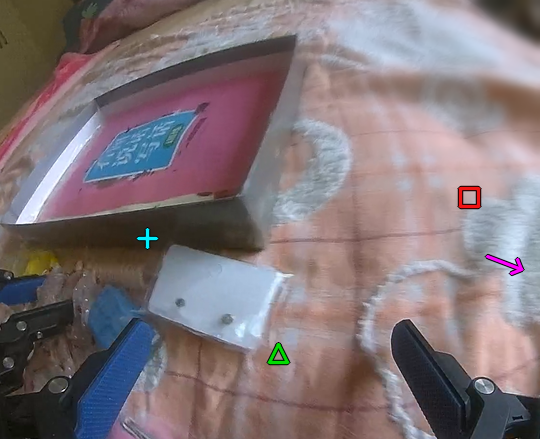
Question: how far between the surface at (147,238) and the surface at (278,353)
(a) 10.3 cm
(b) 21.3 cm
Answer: a

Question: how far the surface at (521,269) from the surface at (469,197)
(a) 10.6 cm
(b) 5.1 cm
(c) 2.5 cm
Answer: b

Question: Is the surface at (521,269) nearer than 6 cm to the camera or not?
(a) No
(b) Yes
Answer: a

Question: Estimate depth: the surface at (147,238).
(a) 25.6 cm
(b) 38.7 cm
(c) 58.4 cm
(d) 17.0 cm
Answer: d

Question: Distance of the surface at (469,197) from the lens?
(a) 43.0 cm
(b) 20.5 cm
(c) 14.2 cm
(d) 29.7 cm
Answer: c

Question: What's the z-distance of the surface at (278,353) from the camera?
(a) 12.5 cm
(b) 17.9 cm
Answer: a

